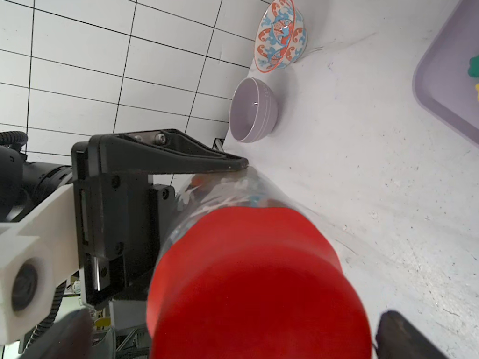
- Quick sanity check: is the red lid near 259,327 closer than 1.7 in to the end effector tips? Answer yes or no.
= yes
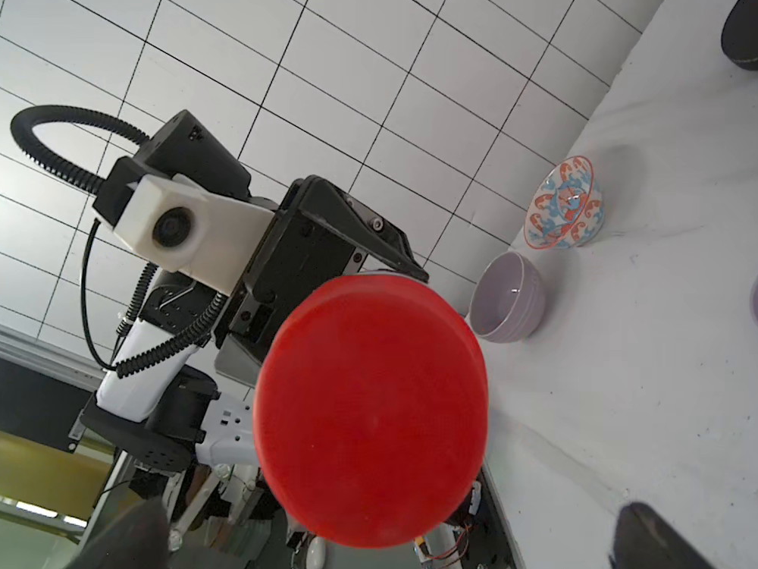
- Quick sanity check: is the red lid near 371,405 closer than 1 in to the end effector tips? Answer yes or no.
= no
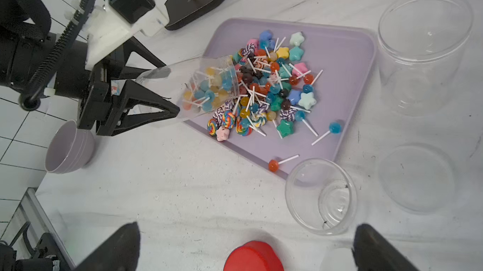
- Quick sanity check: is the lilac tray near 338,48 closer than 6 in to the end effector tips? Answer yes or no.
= no
